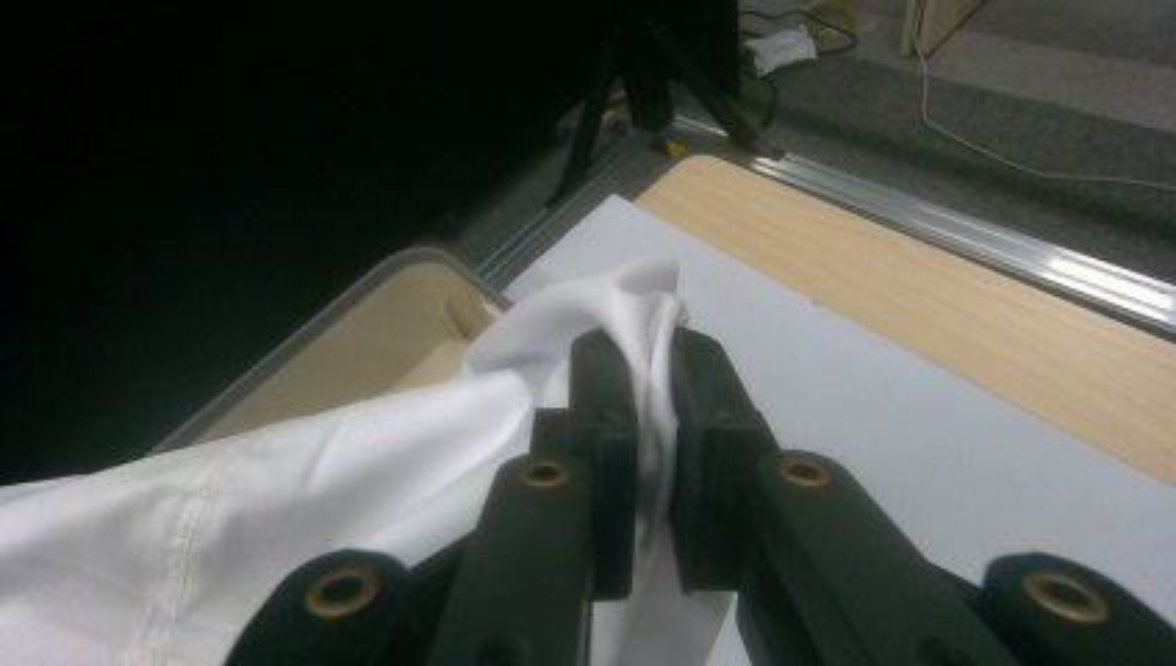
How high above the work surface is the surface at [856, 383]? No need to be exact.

It's 2 centimeters up.

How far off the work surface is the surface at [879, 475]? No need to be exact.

It's 2 centimeters up.

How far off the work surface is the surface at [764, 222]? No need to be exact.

Its height is 0 centimeters.

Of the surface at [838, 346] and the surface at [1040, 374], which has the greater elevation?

The surface at [838, 346] is higher.

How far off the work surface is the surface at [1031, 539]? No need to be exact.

It's 2 centimeters up.

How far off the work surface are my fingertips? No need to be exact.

The tips are 27 centimeters up.

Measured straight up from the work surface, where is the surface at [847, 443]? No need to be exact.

Its height is 2 centimeters.

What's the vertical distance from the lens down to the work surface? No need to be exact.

It's 37 centimeters up.

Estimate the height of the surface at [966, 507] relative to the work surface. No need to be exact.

It's 2 centimeters up.

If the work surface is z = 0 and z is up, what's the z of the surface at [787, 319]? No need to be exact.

Its height is 2 centimeters.

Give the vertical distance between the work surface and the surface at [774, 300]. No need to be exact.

It's 2 centimeters up.

